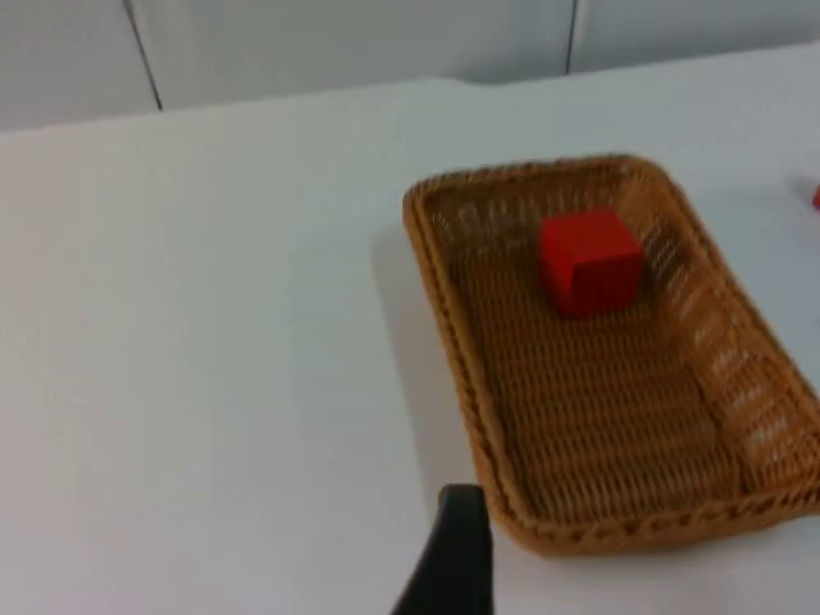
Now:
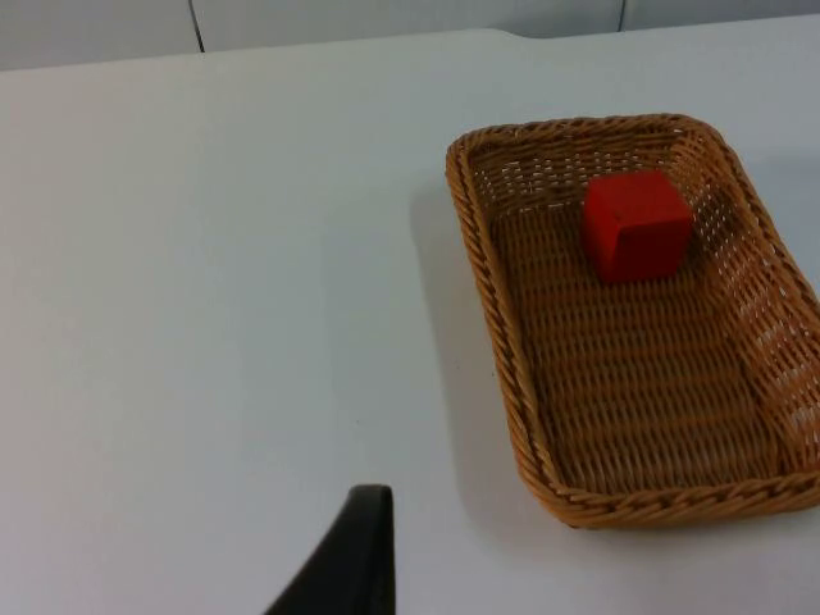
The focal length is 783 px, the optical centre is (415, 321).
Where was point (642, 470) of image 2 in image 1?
[608, 499]
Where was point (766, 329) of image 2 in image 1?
[721, 355]
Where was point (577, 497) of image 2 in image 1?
[544, 529]
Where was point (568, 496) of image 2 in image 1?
[535, 529]
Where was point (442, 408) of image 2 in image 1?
[410, 448]
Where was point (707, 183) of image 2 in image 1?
[656, 219]
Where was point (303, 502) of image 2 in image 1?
[274, 551]
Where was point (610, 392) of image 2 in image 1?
[574, 424]
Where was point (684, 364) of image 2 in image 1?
[644, 393]
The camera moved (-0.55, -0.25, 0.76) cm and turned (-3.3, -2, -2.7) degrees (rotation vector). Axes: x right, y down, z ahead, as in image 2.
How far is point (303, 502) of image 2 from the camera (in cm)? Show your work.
Same point in image 1: (274, 551)
Lens distortion: small
Without the rotation = (274, 551) rotated by (3.3, 2, 2.7) degrees = (295, 496)
Shift in x = 295 - 303 = -8 px, too small to triangulate
Depth by eye ~ 43.2 cm
